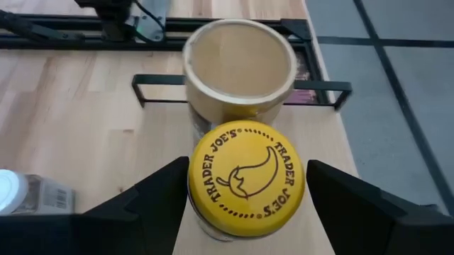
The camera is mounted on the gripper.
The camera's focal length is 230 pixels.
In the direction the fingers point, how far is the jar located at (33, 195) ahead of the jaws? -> Roughly 104 millimeters.
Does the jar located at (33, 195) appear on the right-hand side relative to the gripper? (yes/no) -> No.
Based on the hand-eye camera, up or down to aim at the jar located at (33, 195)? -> Down.
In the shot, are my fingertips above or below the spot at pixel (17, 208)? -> Above.
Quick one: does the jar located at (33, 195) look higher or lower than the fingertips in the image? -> Lower.
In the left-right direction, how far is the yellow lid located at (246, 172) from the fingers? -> Left by 3 millimeters.
